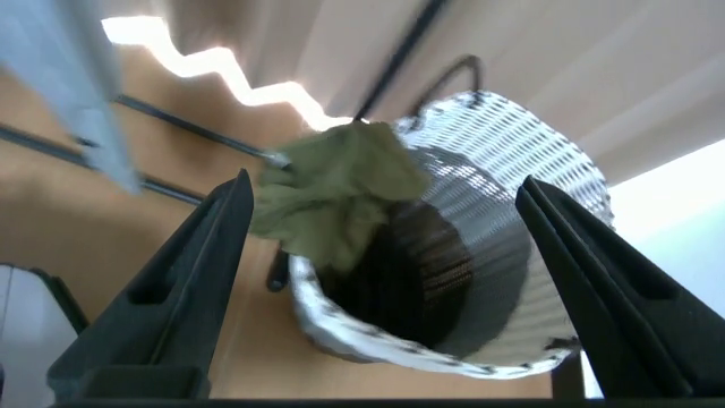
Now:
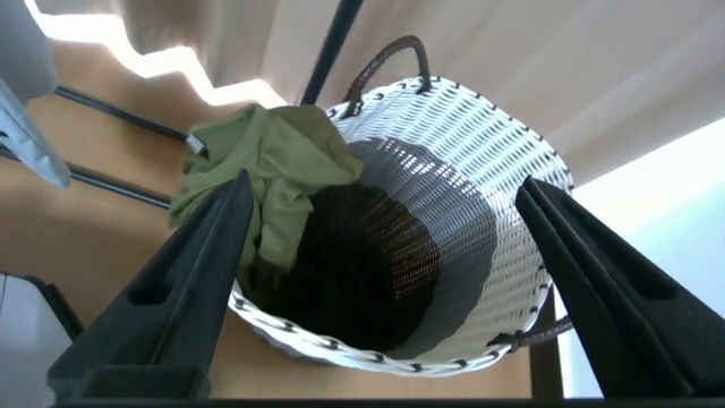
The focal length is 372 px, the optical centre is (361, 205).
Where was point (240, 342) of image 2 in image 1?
[278, 340]
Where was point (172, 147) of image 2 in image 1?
[208, 147]
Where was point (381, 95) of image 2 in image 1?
[441, 111]
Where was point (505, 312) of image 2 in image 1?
[556, 317]
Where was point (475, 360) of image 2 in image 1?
[537, 364]
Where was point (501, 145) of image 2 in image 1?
[541, 156]
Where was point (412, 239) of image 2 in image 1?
[441, 243]
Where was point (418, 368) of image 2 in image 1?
[489, 370]
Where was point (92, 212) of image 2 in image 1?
[138, 212]
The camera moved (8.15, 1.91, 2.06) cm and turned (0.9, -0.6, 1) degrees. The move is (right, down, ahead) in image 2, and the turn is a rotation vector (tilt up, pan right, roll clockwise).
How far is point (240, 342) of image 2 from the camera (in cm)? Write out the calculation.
Same point in image 1: (278, 340)
Lens distortion: small
With the camera's turn undone = (278, 340) rotated by (-0.9, 0.6, -1) degrees = (284, 348)
Shift in x = 284 - 240 = 44 px
Pixels from centre = 284 - 361 = -77 px
Depth = (focal length * move right - pixels from centre * move ahead) / shift = (372 * 8.15 - (-77) * 2.06) / 44 = (3031.8 - (-158.62)) / 44 = 3190.42 / 44 = 72.5 cm
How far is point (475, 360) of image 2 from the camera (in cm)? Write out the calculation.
Same point in image 1: (537, 364)
Lens distortion: small
With the camera's turn undone = (537, 364) rotated by (-0.9, 0.6, -1) degrees = (546, 369)
Shift in x = 546 - 475 = 71 px
Pixels from centre = 546 - 361 = 185 px
Depth = (focal length * move right - pixels from centre * move ahead) / shift = (372 * 8.15 - 185 * 2.06) / 71 = (3031.8 - 381.1) / 71 = 2650.7 / 71 = 37.3 cm
